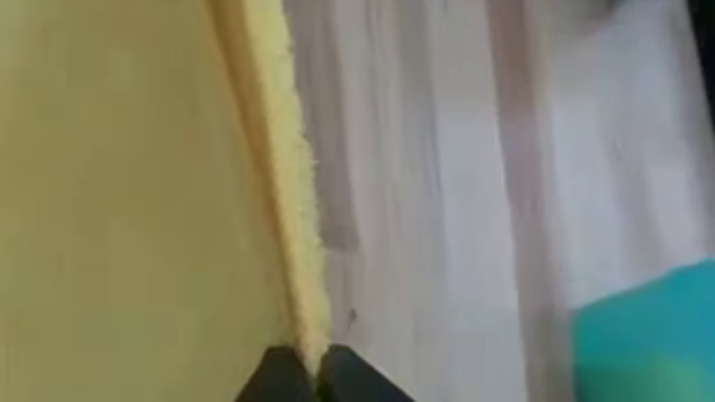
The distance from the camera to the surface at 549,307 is 35.4cm.
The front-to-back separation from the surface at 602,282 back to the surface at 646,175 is 6.4cm.
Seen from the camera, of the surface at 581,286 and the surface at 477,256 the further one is the surface at 581,286.
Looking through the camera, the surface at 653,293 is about 35.2cm away.
